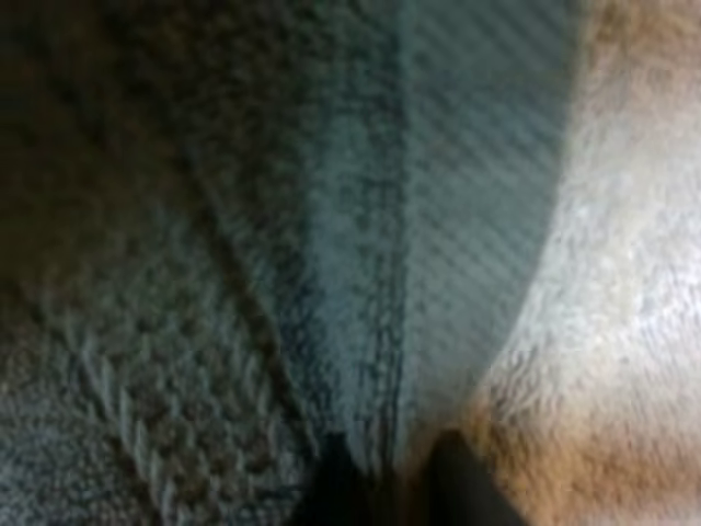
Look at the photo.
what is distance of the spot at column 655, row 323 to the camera about 0.11 m
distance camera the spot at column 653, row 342 about 0.11 m
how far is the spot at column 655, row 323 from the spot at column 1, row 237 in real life about 0.10 m
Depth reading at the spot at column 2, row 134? about 0.09 m
